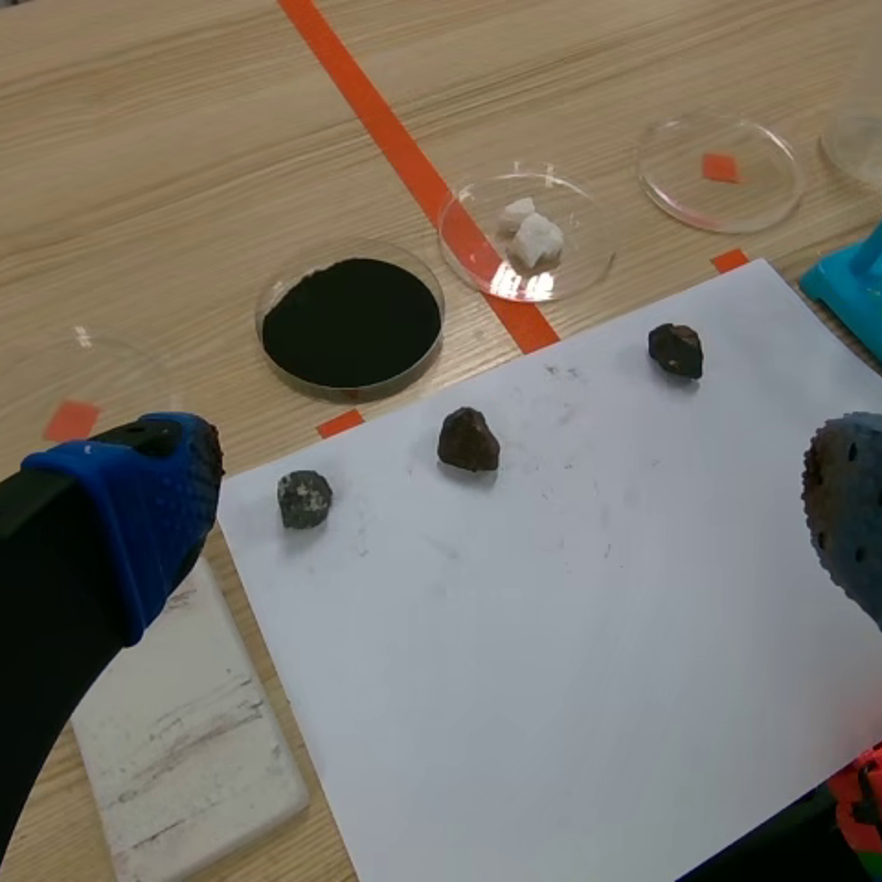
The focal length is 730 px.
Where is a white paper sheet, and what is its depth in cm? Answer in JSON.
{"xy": [594, 607], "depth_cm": 28.5}
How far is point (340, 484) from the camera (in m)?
0.308
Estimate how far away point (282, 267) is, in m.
0.364
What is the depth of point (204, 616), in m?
0.266
